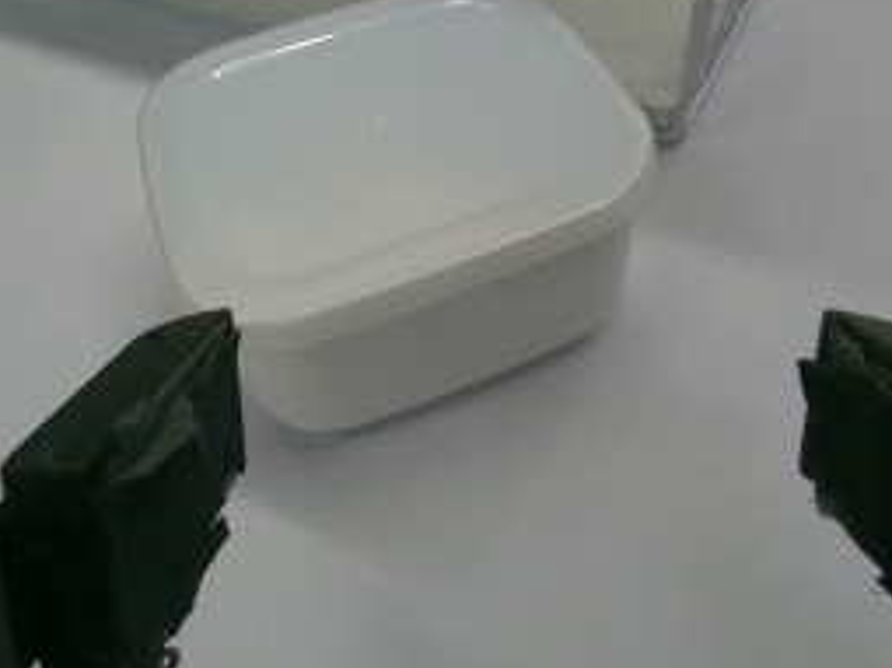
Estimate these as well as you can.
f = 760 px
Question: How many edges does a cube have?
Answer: A cube has twelve edges.

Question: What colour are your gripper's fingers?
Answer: Very dark, almost black

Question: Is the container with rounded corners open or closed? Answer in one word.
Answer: Closed

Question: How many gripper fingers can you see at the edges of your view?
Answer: Two fingers

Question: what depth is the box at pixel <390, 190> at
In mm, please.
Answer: 186 millimetres

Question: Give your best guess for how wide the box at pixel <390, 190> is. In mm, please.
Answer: 123 millimetres

